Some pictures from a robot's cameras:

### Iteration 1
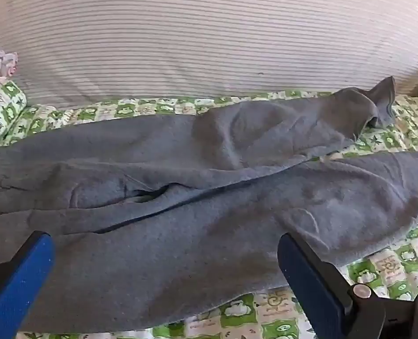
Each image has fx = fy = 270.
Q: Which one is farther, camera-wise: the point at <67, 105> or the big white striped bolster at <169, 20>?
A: point at <67, 105>
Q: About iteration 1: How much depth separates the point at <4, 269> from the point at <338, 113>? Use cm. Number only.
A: 39.7

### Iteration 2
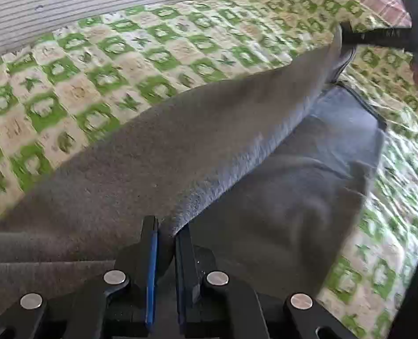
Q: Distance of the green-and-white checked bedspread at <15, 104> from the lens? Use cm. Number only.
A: 22.3
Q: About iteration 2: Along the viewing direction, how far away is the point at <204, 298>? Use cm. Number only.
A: 7.1

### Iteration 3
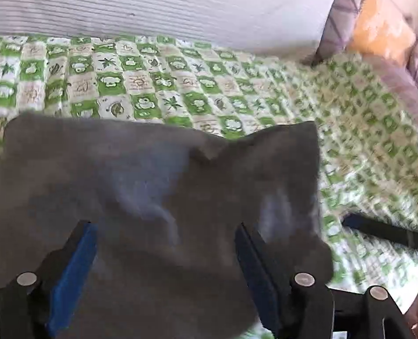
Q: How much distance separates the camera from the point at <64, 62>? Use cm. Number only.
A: 32.5
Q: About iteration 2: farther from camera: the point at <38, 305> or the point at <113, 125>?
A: point at <113, 125>
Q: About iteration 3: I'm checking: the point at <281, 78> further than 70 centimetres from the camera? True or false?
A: false
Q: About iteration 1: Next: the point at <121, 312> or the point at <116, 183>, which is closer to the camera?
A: point at <121, 312>
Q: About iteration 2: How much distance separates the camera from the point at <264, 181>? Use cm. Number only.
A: 25.2
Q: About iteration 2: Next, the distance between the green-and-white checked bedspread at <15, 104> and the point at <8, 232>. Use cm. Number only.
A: 15.8
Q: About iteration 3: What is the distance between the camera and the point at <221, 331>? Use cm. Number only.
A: 19.8
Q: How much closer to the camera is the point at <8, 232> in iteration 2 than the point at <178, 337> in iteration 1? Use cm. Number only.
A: 10.1
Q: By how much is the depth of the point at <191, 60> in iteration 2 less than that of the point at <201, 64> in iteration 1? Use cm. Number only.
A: 21.8
